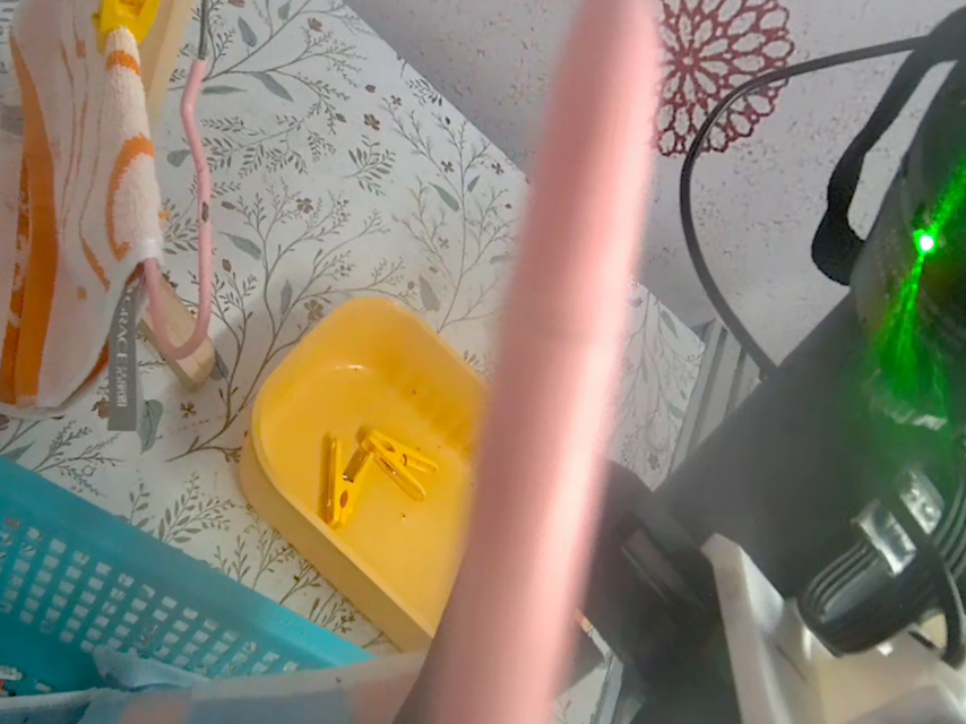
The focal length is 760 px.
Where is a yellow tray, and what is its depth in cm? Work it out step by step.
Position in the image: (370, 371)
Edges: (304, 553), (477, 375)
Apparent size = √((477 − 304)² + (553 − 375)²) = 248 px
True size ≈ 17.0 cm
Depth = focal length × true size ÷ apparent size = 760 × 17.0 ÷ 248 = 52.1 cm
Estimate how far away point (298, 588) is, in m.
0.451
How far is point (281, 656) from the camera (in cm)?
33.6
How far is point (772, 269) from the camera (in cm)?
76.1
